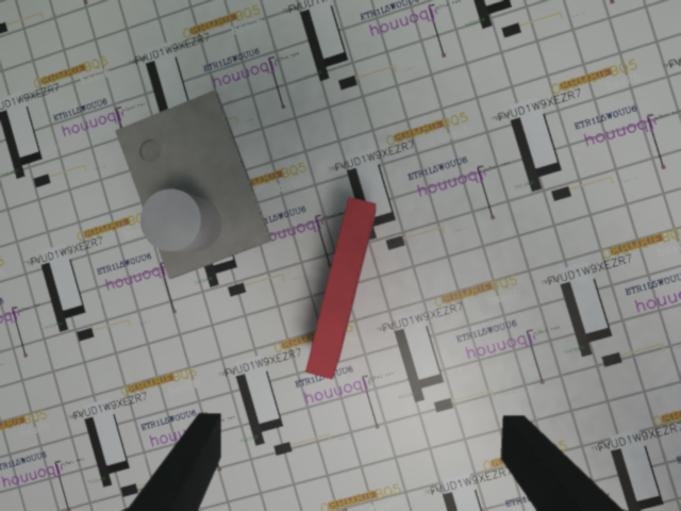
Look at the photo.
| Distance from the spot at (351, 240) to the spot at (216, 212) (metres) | 0.152 |
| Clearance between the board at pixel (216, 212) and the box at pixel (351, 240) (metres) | 0.070 |
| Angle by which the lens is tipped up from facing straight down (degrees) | 4 |
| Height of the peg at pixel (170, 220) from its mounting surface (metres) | 0.059 |
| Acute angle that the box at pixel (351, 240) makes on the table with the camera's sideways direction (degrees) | 76 |
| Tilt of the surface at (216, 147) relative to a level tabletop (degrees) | 0 |
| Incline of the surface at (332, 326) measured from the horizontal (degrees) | 0 |
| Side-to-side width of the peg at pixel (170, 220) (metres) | 0.055 |
